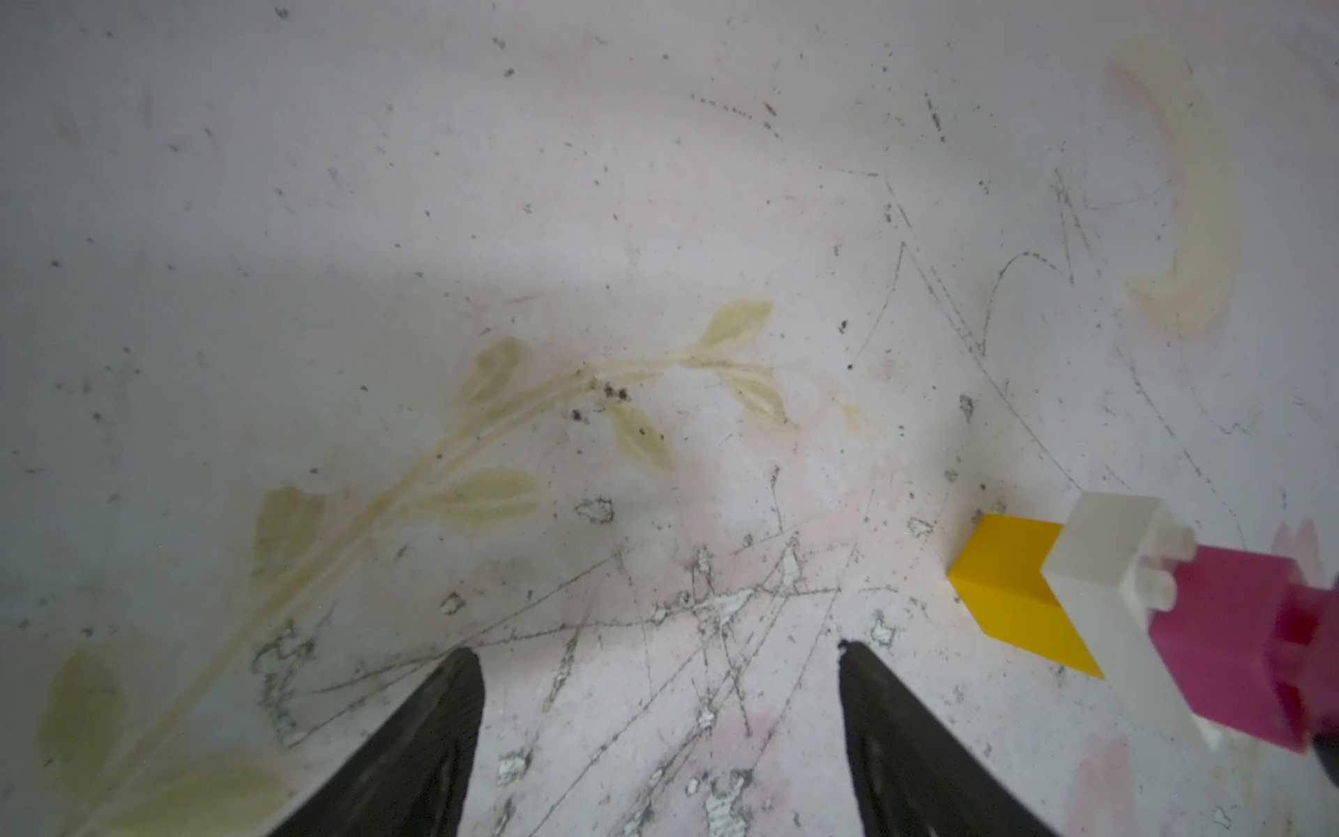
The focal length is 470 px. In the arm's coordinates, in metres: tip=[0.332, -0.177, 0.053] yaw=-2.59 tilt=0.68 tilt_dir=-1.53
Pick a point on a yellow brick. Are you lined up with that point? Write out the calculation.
Yellow brick: pixel (997, 579)
Where the gripper would land, going straight down: (611, 618)
Offset right in the image: about 0.134 m
Offset up in the image: about 0.002 m
Image right, in the arm's axes = (cos(yaw), sin(yaw)) = (cos(-2.59), sin(-2.59)) = (-0.852, -0.524)
Image up, in the arm's axes = (-sin(yaw), cos(yaw)) = (0.524, -0.852)
Move = offset right * image right + offset up * image up = 0.134 * (-0.852, -0.524) + 0.002 * (0.524, -0.852) = (-0.113, -0.072) m
Target = tip + move = (0.332, -0.177) + (-0.113, -0.072) = (0.219, -0.249) m
Length of the move = sqrt((-0.113)^2 + (-0.072)^2) = 0.134 m
Lined up (within 0.02 m)? 0.134 >= 0.02, so no
